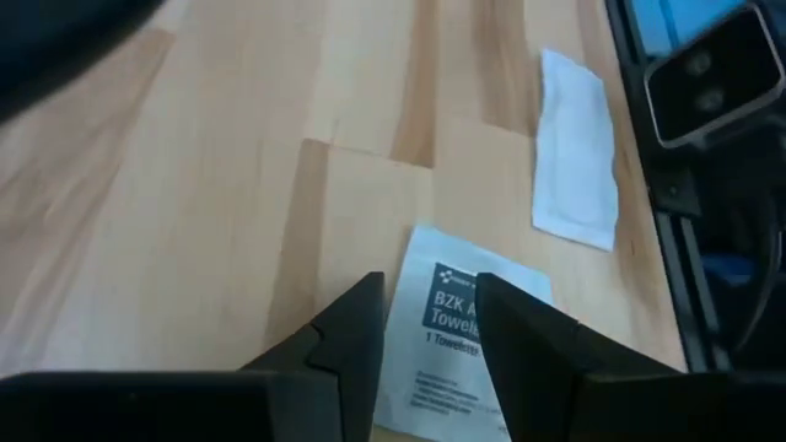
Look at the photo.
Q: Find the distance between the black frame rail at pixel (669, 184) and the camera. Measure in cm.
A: 14.9
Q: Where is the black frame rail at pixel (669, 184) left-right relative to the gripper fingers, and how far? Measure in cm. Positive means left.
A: -9.3
